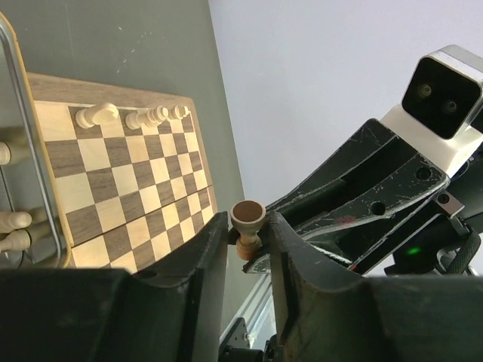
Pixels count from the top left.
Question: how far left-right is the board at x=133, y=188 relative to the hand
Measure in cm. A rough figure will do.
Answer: 12 centimeters to the left

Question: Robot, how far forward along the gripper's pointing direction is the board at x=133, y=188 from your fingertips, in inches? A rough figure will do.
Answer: 5 inches

